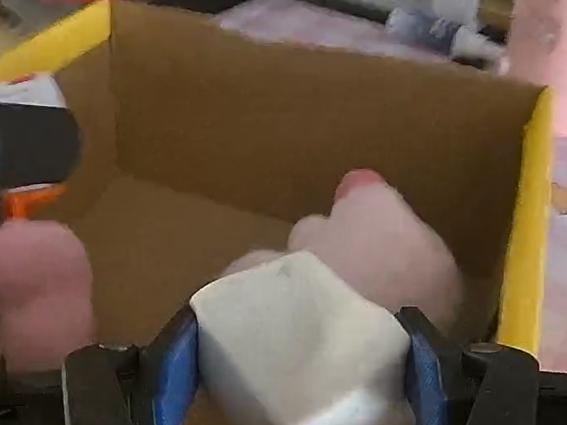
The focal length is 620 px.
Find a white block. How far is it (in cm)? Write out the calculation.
Pixel: (302, 360)
Endpoints: (227, 414), (382, 308)
Apparent size = sqrt((382 - 227)**2 + (414 - 308)**2) = 188 px
Physical size ~ 3.8 cm
Depth = focal length * physical size / apparent size = 620 * 3.8 / 188 = 12.5 cm
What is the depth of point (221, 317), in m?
0.123
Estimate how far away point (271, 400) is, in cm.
10.9
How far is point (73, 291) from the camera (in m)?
0.250
